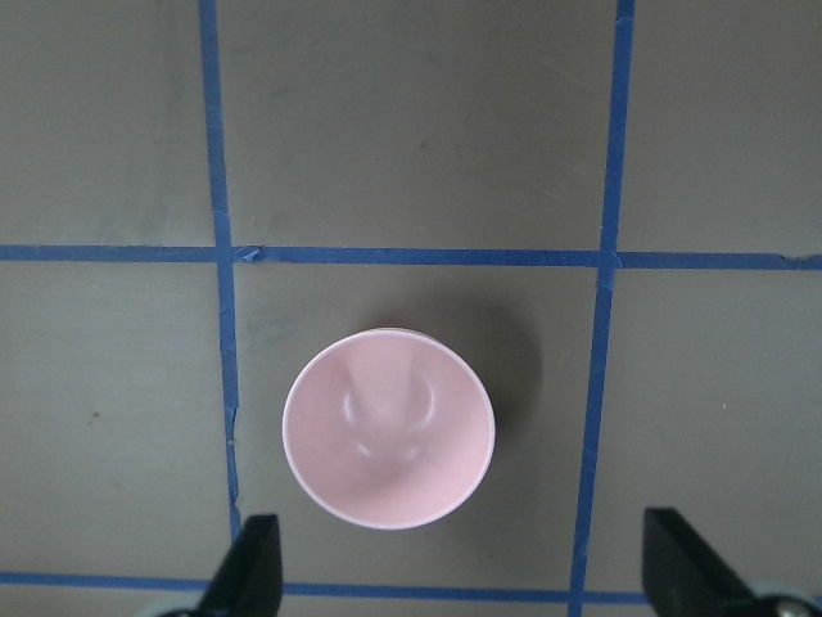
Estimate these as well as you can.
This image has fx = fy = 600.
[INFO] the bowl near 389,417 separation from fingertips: 22.5 centimeters
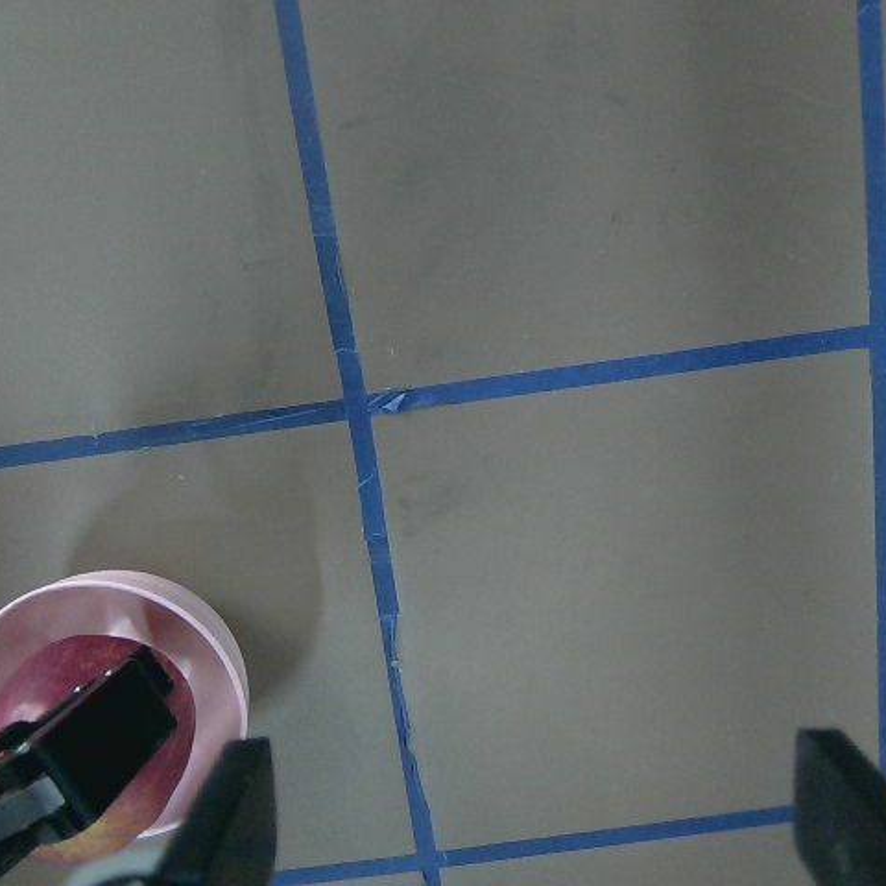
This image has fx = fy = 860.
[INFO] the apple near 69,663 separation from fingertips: 25.4 centimeters
